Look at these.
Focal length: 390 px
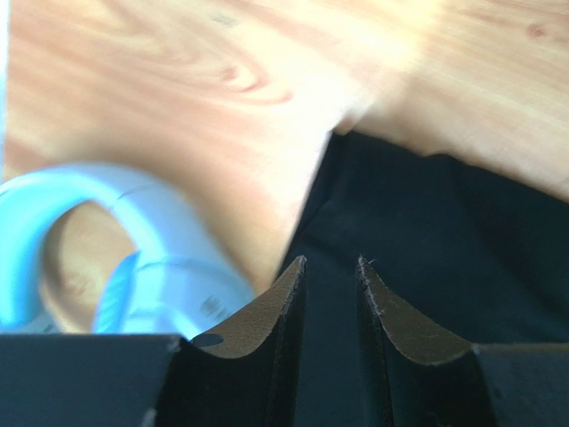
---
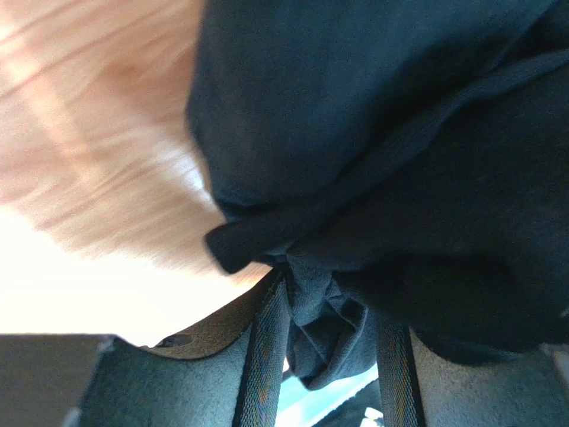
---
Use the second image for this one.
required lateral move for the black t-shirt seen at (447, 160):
right
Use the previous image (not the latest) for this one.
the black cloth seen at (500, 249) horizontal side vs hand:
right
